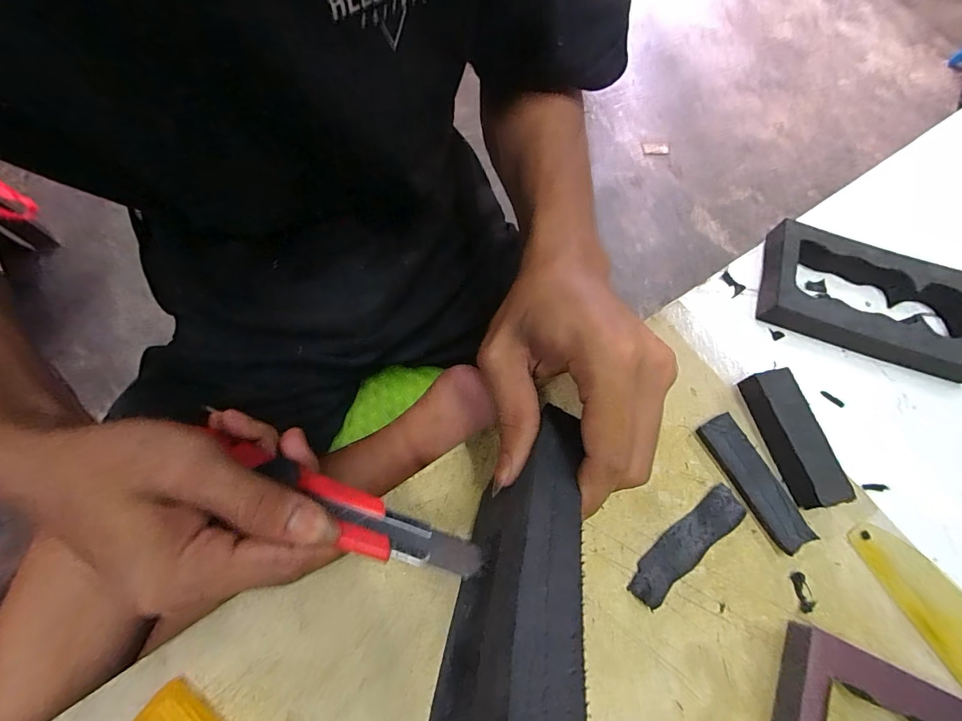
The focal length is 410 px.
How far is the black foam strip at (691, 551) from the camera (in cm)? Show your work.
Opposite edges: (734, 495), (634, 596)
True size ≈ 8.2 cm
Apparent size = √((734 − 634)² + (596 − 495)²) = 142 px
Distance from the camera = focal length × true size / apparent size = 410 × 8.2 / 142 = 23.7 cm
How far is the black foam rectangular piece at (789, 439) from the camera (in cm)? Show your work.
Opposite edges: (759, 372), (830, 506)
True size ≈ 9.4 cm
Apparent size = √((830 − 759)² + (506 − 372)²) = 152 px
Distance from the camera = focal length × true size / apparent size = 410 × 9.4 / 152 = 25.4 cm
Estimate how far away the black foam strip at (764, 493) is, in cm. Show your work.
Opposite edges: (710, 419), (801, 547)
True size ≈ 9.5 cm
Apparent size = √((801 − 710)² + (547 − 419)²) = 157 px
Distance from the camera = focal length × true size / apparent size = 410 × 9.5 / 157 = 24.8 cm
